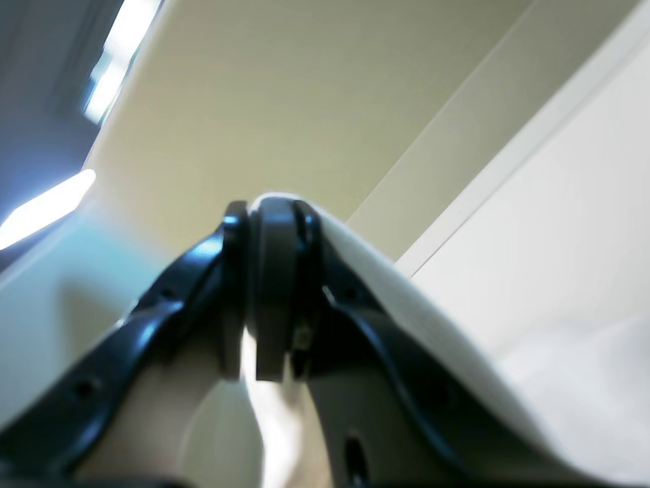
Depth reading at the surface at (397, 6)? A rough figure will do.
0.58 m, roughly.

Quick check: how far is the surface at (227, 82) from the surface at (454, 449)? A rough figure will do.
That's roughly 0.65 m.

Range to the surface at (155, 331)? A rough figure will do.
Its depth is about 0.07 m.

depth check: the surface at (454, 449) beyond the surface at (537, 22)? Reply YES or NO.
NO

